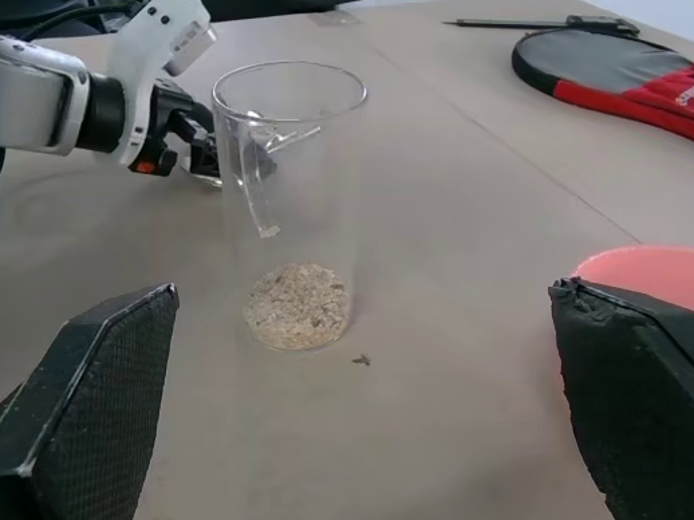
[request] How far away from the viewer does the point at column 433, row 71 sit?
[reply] 55.9 cm
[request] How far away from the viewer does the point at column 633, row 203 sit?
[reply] 37.4 cm
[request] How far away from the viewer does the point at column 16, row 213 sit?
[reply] 34.3 cm
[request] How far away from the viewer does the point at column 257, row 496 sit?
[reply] 20.4 cm
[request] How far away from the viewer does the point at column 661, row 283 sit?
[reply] 25.1 cm
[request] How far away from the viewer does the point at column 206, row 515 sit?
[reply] 19.8 cm
